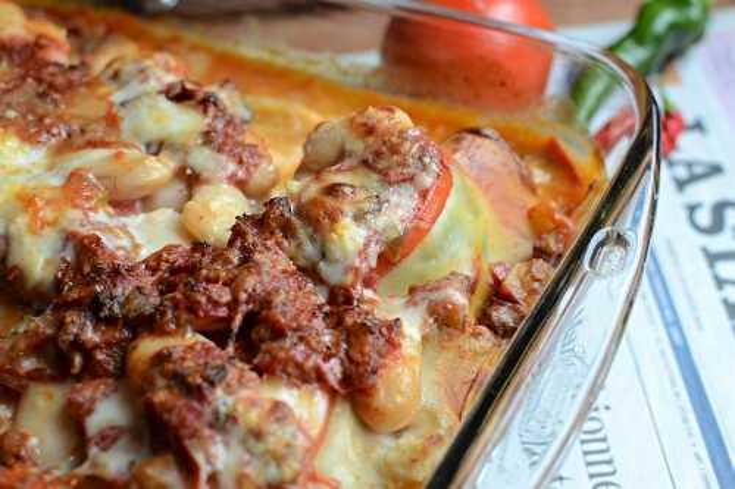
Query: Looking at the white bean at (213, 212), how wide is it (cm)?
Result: ~1.8 cm
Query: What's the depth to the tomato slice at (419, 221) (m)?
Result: ~0.509 m
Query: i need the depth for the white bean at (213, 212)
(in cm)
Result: ~51.4 cm
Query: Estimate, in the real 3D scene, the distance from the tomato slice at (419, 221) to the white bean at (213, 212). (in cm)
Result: ~6.3 cm
